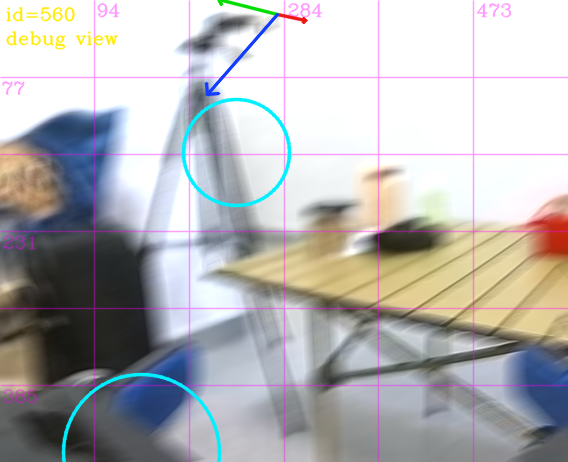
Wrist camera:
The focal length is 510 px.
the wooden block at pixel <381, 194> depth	1.050 metres
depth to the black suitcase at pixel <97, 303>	1.024 metres
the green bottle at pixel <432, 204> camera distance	1.018 metres
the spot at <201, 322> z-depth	1.707 metres
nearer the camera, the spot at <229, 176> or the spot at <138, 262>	the spot at <138, 262>
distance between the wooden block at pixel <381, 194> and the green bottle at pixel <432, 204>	0.110 metres
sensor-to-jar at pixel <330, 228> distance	0.924 metres
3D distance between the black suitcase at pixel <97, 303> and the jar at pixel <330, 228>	0.522 metres
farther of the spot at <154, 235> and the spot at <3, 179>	the spot at <154, 235>
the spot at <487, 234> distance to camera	0.956 metres
